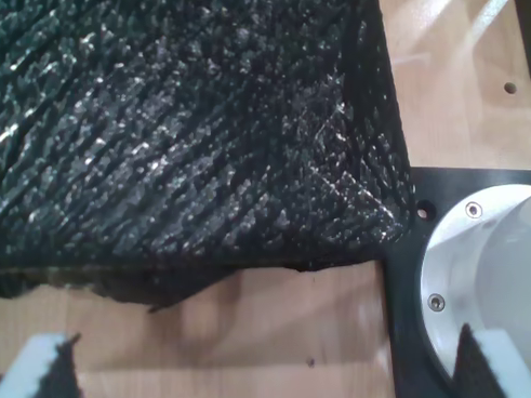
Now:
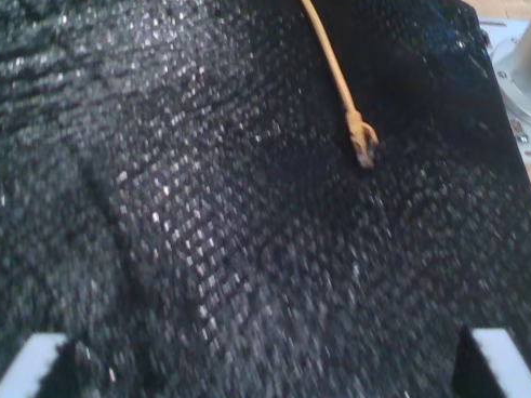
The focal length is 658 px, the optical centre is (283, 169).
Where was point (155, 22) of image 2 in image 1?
out of view
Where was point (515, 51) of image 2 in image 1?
out of view
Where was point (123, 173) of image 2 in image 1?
out of view
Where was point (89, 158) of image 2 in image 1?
out of view
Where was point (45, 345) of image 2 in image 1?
on the gripper
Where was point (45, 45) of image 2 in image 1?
out of view
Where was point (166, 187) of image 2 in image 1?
out of view
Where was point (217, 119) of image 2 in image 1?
out of view
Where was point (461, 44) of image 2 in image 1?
out of view
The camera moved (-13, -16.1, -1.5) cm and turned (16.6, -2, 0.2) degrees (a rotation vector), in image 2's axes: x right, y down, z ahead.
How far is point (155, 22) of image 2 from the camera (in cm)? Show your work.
Match in image 1: out of view, so can't triangulate
Depth by eye: about 47.5 cm
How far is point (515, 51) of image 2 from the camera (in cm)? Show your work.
Match in image 1: out of view, so can't triangulate
Depth by eye: about 60.4 cm
